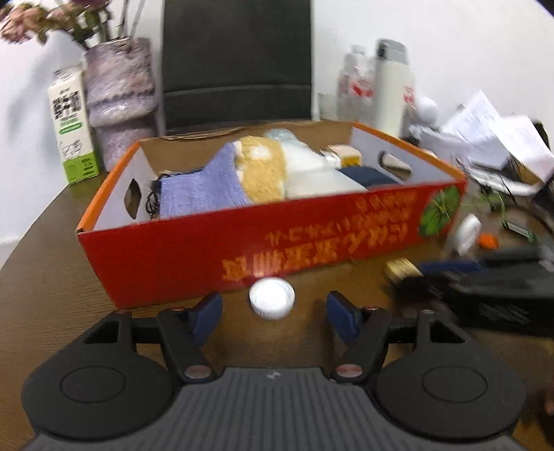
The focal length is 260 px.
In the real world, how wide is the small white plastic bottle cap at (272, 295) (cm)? 3 centimetres.
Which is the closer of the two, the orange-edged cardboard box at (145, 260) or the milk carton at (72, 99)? The orange-edged cardboard box.
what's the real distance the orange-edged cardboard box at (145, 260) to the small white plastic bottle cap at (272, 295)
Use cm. 9 centimetres.
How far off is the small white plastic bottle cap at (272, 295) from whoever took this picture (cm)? 17 centimetres.
